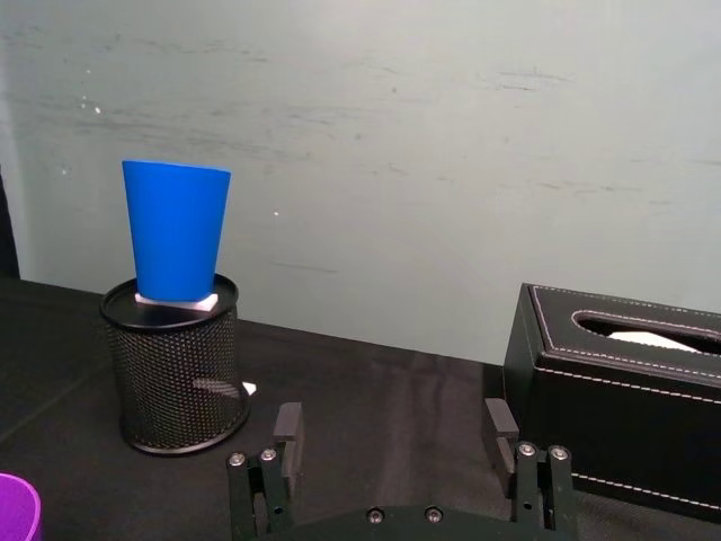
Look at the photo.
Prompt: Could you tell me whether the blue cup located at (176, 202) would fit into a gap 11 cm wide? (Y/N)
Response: Y

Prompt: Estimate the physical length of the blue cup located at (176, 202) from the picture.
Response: 8.0 cm

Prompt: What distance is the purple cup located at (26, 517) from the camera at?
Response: 16.5 cm

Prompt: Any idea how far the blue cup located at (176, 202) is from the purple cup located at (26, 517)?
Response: 15.7 cm

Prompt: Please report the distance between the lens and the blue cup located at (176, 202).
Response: 24.9 cm

